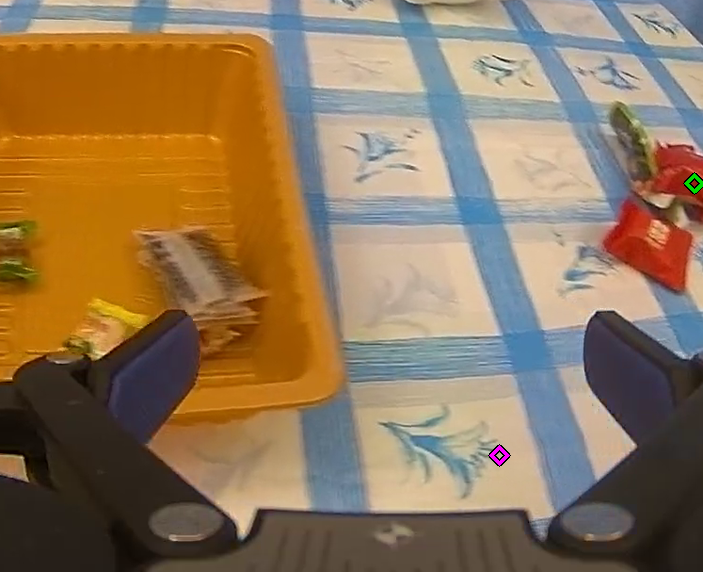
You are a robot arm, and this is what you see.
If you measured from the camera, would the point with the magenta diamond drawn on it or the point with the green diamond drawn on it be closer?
point with the magenta diamond drawn on it
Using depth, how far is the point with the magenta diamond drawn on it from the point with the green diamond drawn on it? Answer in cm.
25.6
